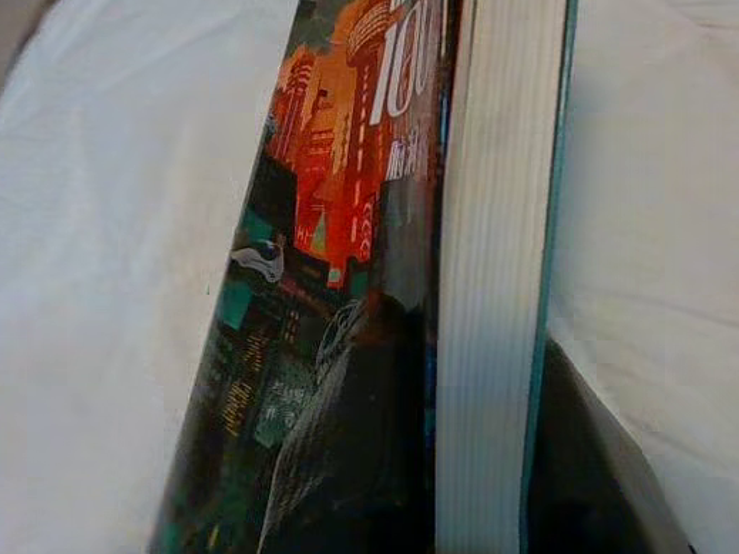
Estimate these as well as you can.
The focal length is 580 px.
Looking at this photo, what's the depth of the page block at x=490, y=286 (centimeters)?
about 6.3 cm
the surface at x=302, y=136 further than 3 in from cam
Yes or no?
yes
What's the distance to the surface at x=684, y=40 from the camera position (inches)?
about 8.2 in
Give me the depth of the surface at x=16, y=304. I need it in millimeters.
about 246 mm
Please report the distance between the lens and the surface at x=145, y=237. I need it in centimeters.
about 24.2 cm
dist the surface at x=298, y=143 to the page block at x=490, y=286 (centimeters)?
about 11.2 cm
